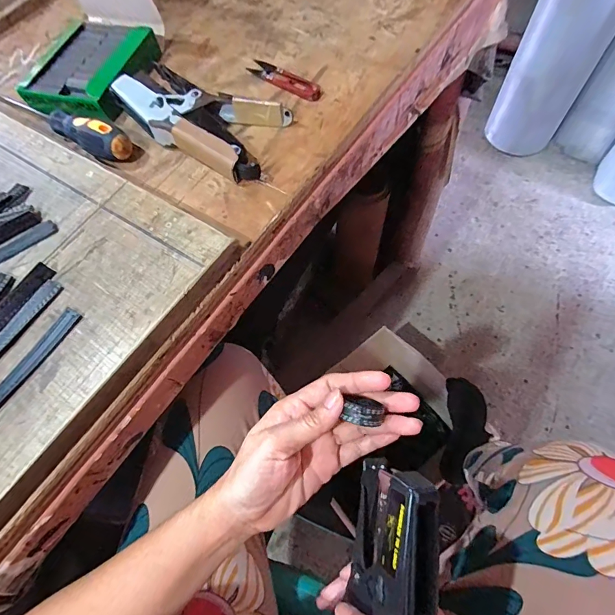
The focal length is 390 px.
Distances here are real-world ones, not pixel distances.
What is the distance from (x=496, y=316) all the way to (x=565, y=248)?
338 mm

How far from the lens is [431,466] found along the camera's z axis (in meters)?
0.800

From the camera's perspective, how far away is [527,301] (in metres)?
1.156

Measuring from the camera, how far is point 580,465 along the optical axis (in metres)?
0.343

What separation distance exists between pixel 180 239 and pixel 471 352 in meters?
0.974

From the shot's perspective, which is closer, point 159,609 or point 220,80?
point 159,609

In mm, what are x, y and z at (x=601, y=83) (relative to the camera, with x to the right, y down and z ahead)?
(880, -668, 1218)

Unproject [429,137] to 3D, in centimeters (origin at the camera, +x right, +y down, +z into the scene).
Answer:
(22.9, -31.7, 74.8)

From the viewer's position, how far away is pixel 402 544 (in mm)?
230

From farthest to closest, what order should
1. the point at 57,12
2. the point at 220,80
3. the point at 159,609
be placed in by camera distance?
the point at 57,12, the point at 220,80, the point at 159,609

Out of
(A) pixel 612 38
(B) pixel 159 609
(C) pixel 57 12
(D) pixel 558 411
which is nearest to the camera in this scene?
(B) pixel 159 609

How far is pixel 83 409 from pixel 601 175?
1588 mm

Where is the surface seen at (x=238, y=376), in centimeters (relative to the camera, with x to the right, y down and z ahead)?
(-7.7, 7.8, 43.0)

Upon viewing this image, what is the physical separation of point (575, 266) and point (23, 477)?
1396 mm

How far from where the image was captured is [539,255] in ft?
4.015

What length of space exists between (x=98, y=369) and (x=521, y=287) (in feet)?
3.946

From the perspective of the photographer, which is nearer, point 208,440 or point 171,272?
point 171,272

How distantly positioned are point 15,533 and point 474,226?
1.340m

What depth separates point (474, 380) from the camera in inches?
41.74

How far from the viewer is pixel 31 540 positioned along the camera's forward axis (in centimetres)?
26.4

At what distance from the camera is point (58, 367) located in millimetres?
275

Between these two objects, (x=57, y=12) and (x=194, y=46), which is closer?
(x=194, y=46)

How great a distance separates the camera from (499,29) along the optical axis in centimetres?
59.0
